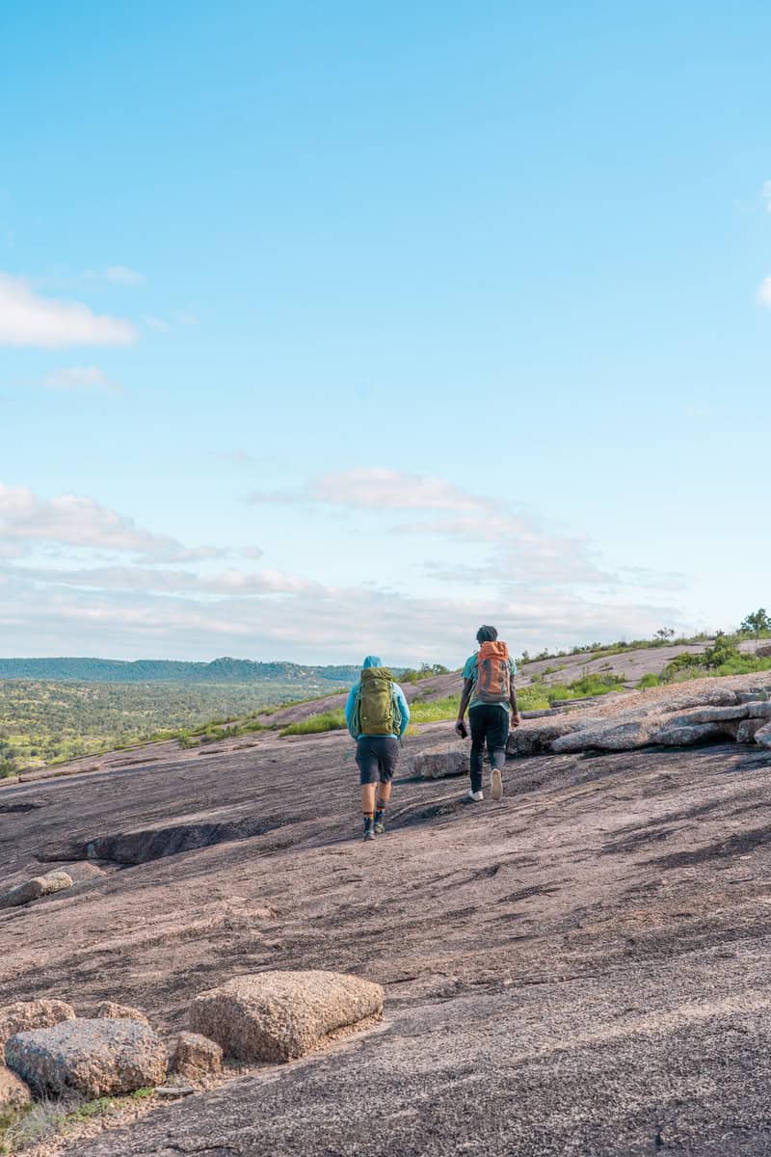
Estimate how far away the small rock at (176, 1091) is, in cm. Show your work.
Edge pixels: (153, 1092), (195, 1091)
True span ≈ 25.1 cm
Span in the image = √((195 − 153)² + (1092 − 1091)²) = 42 px
Focal length ≈ 1030 px
Depth = focal length × true span / span in the image = 1030 × 25.1 / 42 = 615.5 cm
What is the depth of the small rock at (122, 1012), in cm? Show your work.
Edge pixels: (95, 1012), (148, 1019)
True span ≈ 37.2 cm
Span in the image = √((148 − 95)² + (1019 − 1012)²) = 53 px
Depth = focal length × true span / span in the image = 1030 × 37.2 / 53 = 722.9 cm
